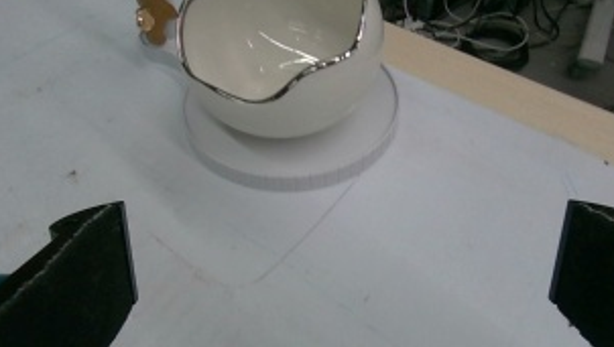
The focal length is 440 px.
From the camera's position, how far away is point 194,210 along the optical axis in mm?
294

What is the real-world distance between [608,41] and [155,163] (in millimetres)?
1652

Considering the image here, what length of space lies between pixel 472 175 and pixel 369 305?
12.4 cm

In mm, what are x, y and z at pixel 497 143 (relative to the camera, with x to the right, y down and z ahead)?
(140, -22, 331)

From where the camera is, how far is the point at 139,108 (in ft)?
1.19

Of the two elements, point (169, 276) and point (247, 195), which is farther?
point (247, 195)

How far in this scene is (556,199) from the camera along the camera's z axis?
0.972ft

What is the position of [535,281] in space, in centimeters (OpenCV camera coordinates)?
(13.4, 6.3, 25.8)

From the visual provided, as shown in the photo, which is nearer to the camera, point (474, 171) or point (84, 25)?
point (474, 171)

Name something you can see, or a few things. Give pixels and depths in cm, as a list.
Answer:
- white bowl [279,43]: 34.5 cm

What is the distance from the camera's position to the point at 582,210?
0.09m

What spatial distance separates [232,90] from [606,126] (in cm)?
29.9

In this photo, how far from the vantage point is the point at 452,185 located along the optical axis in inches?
12.02

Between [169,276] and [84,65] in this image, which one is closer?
[169,276]

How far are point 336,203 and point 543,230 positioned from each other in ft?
0.43

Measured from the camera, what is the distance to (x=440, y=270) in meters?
0.26

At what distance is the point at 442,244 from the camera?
275 millimetres

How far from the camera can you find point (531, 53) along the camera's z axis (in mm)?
1453
